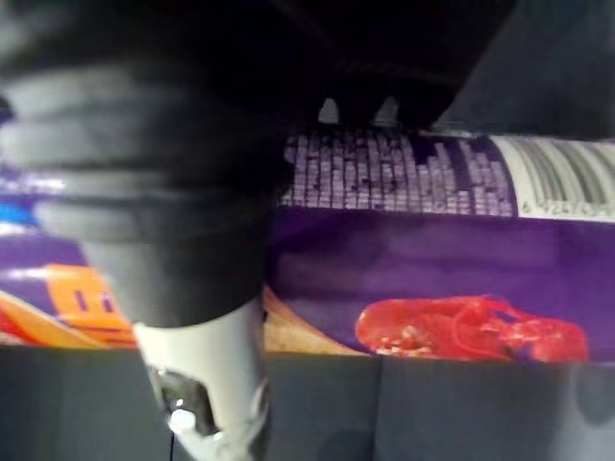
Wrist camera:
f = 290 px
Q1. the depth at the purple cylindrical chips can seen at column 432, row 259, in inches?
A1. 2.9 in.

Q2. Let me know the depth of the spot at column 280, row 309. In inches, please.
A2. 3.1 in.

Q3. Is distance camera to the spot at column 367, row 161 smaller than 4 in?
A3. Yep.

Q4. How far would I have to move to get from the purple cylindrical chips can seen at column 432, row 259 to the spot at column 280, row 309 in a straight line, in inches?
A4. 1.6 in.

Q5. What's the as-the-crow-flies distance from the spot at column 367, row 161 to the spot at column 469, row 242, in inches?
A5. 1.3 in.

